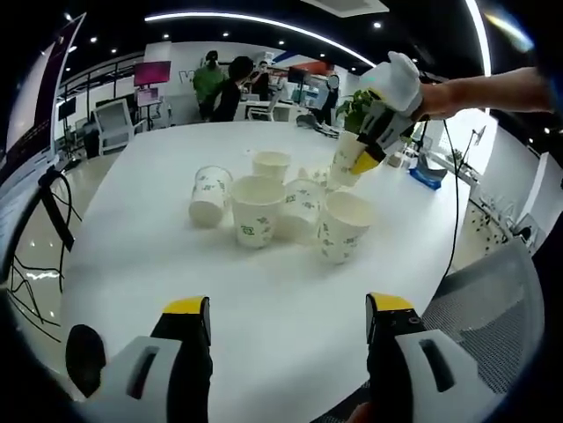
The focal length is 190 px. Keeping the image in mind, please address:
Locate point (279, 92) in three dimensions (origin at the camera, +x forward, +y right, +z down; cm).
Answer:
(234.9, -10.8, -175.9)

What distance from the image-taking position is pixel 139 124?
1302mm

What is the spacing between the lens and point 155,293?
0.540ft

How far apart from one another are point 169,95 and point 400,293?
15.577 feet

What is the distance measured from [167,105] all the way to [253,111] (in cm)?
193.9

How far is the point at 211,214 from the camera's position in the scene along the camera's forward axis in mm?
261

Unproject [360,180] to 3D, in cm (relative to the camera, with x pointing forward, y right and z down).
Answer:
(52.5, 22.3, -9.2)

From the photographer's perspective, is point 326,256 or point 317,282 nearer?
point 317,282

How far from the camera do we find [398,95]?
0.557 feet

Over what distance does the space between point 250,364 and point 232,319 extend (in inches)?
2.12

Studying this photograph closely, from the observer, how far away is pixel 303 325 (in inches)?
6.86

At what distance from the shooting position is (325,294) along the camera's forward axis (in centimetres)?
21.0

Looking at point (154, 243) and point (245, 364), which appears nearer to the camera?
point (245, 364)

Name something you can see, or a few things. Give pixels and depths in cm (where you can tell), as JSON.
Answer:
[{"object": "tipped cup", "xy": [208, 196], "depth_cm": 25.1}, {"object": "lifted cup", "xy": [346, 159], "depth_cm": 29.3}, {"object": "grey mesh chair", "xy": [493, 300]}, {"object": "white bench", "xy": [132, 264], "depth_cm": 18.4}, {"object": "bare forearm", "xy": [479, 86]}]

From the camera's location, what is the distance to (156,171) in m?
0.399

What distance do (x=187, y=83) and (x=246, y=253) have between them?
16.126 ft

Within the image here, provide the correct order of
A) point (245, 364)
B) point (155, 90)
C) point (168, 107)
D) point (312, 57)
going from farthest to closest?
point (312, 57) → point (168, 107) → point (155, 90) → point (245, 364)

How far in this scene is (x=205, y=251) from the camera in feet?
0.772
